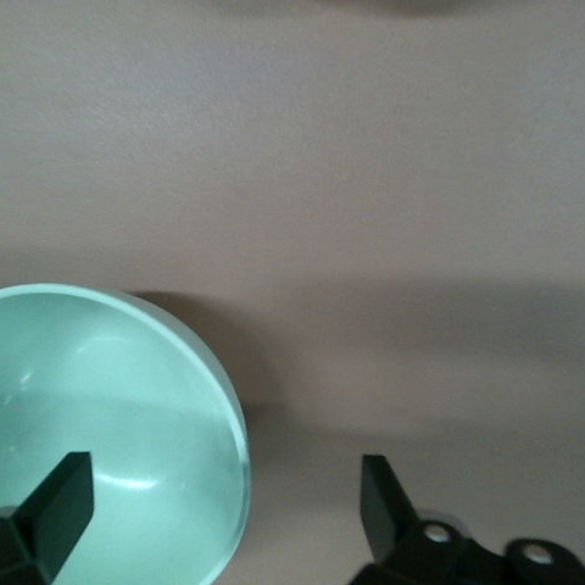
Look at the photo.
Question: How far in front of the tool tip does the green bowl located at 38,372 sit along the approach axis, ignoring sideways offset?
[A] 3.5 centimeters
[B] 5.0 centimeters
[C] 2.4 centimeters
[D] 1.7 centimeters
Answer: B

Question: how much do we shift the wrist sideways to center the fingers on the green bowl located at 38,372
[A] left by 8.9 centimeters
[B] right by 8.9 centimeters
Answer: A

